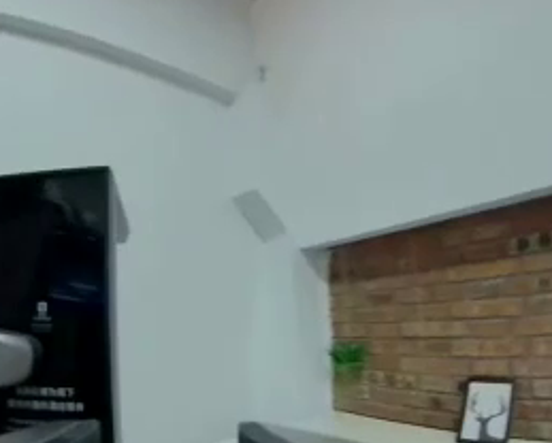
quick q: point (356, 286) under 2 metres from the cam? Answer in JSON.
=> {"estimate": true}
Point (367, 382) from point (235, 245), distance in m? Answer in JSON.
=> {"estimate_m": 0.73}
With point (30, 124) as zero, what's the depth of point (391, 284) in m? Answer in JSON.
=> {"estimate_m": 0.38}
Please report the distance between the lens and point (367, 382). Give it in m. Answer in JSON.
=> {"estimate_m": 1.17}
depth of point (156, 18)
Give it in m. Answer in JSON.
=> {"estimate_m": 1.30}
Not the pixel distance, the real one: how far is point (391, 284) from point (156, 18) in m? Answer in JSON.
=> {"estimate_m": 1.49}
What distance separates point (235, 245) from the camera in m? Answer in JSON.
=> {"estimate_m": 1.29}
